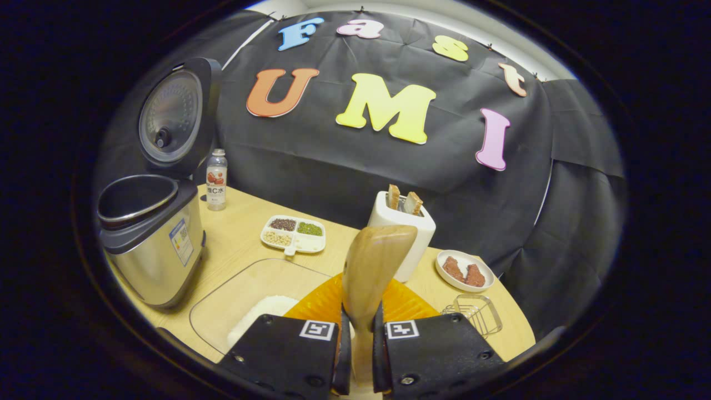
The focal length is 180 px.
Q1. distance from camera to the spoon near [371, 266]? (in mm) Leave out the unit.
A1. 78

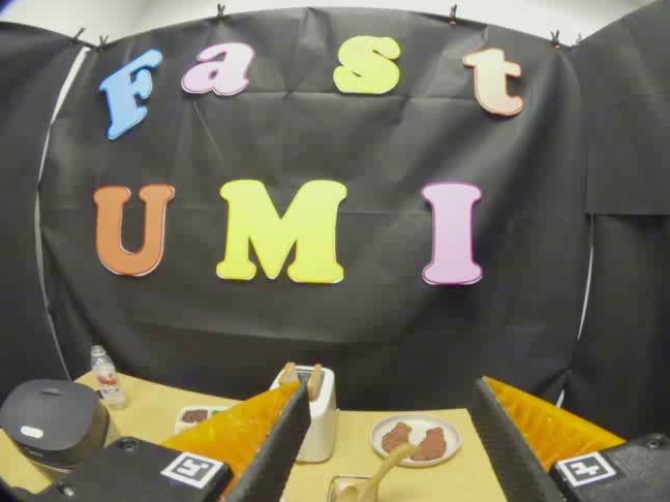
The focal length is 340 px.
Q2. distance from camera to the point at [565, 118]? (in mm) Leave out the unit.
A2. 798

